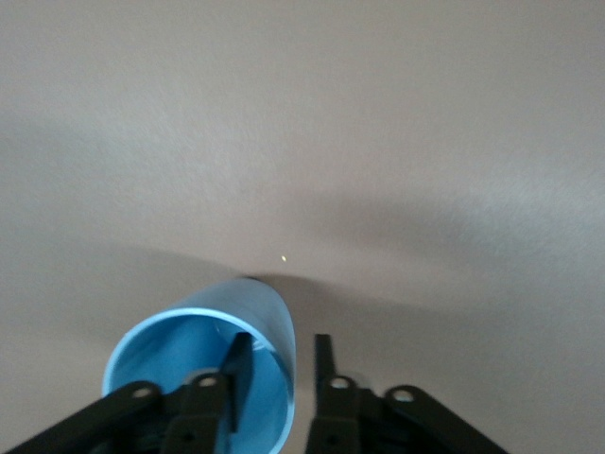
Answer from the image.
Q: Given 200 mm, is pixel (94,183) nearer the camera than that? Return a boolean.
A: false
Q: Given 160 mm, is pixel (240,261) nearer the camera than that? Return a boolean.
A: false
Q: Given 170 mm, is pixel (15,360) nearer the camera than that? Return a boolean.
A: false
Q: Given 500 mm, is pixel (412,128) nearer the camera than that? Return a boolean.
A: true
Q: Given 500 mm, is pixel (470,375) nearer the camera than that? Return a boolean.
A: true
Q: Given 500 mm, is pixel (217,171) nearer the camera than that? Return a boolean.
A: true
